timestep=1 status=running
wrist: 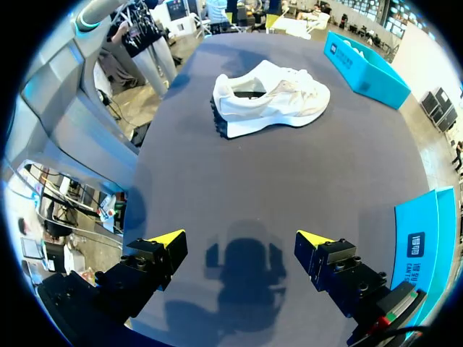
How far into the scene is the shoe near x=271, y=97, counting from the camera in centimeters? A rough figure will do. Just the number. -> 24
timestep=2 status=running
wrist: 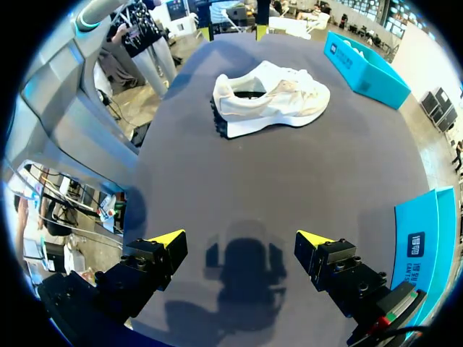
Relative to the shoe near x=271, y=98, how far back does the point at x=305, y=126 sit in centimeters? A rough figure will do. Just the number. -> 8
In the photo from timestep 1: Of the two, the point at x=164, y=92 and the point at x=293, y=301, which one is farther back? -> point at x=164, y=92
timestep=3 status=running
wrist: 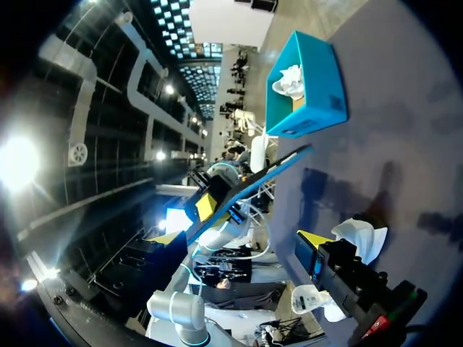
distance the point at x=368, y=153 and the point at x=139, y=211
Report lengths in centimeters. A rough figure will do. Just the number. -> 635
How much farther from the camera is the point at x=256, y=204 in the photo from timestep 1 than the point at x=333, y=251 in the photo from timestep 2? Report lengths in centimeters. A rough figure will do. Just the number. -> 20
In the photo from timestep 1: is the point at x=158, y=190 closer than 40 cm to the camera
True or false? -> True.
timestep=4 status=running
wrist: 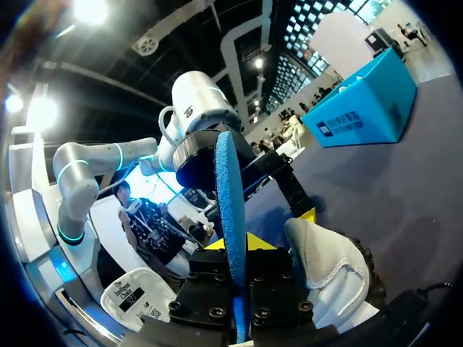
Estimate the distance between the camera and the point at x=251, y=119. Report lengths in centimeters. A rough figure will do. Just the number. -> 708
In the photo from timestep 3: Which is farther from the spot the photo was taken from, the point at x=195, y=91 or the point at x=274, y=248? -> point at x=195, y=91
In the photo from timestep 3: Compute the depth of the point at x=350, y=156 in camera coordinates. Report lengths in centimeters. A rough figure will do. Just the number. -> 32
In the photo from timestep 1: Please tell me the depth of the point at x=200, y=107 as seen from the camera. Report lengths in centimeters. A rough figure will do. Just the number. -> 35
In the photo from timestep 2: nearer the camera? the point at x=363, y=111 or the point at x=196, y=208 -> point at x=196, y=208
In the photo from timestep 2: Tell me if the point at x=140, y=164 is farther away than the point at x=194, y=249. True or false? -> True.
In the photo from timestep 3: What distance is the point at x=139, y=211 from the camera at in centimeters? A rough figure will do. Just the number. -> 480
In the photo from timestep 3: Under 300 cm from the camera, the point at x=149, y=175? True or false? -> False.
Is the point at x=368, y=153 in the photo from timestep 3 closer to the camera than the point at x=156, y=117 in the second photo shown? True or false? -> True.
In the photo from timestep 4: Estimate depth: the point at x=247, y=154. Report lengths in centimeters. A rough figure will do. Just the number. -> 18
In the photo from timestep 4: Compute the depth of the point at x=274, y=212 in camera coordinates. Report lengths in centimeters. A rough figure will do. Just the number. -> 43
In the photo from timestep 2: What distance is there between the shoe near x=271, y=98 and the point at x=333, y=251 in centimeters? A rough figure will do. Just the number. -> 25
